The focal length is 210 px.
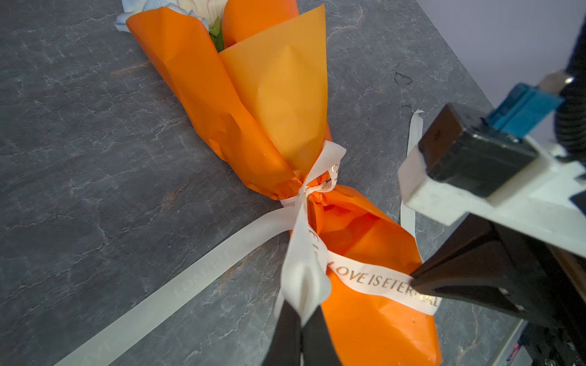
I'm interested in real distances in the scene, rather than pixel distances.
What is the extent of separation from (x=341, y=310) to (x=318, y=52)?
20.4 centimetres

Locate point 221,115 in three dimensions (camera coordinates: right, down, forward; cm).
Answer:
(-7.3, -5.9, 20.1)

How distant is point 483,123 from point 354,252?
13.7 cm

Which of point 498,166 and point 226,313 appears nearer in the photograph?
point 498,166

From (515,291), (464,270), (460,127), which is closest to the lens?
(460,127)

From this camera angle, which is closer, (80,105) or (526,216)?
(526,216)

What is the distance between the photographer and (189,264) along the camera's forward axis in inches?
8.32

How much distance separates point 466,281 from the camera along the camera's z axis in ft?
0.44

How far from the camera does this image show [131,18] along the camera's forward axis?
0.693 ft

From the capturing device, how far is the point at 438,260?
15.7 centimetres

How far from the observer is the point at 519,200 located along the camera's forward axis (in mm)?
84

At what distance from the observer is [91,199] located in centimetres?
20.6

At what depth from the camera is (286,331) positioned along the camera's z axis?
0.07m

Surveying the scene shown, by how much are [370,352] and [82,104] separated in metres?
0.37

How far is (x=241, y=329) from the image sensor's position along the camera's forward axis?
8.10 inches

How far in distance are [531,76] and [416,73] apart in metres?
0.29

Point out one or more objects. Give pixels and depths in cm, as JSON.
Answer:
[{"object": "paper", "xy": [278, 95], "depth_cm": 20.3}, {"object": "ribbon", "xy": [374, 281], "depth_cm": 17.6}, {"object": "knot", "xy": [306, 191], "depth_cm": 21.2}]

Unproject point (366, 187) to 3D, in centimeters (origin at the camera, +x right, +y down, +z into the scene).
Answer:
(10.3, 1.1, 30.5)
